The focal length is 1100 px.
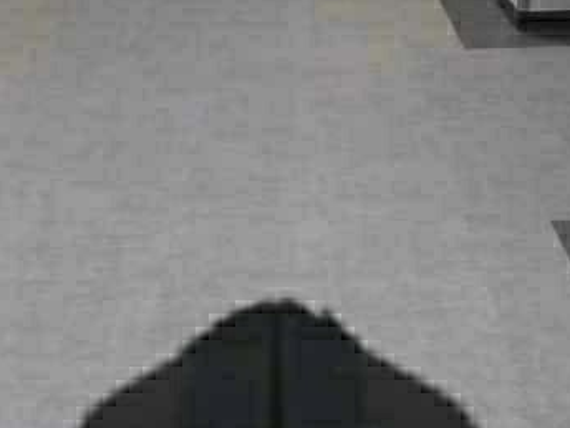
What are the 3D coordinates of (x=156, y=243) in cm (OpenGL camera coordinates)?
(-35.4, -8.0, -301.9)

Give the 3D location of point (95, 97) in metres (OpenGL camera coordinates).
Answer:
(-0.728, 0.447, -4.245)

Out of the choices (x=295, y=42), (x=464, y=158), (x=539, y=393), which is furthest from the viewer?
(x=295, y=42)

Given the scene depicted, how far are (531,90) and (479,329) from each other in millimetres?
1844

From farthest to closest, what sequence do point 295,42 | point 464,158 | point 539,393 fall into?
point 295,42
point 464,158
point 539,393

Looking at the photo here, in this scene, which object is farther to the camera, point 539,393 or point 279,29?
point 279,29

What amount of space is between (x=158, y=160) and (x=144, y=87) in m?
0.83

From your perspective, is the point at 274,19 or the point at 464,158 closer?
the point at 464,158

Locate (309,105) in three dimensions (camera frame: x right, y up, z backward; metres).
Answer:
(0.087, 0.399, -4.067)

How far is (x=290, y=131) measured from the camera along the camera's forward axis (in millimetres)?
3809

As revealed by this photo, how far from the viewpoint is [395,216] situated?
3.12 m

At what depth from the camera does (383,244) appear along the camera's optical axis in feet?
9.68

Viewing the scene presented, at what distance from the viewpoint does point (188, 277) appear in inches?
111.06

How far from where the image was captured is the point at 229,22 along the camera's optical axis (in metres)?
5.24

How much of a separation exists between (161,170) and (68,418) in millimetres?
1409

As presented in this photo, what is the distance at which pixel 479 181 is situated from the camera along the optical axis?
10.958ft

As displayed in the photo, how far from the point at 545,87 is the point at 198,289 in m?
1.98

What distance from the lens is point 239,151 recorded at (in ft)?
11.95

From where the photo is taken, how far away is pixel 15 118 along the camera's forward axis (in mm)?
4052

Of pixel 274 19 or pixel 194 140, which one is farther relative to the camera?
pixel 274 19

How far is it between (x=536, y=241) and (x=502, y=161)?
59.1 cm

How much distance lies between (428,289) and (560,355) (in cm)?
42.2

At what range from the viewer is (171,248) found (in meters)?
2.99
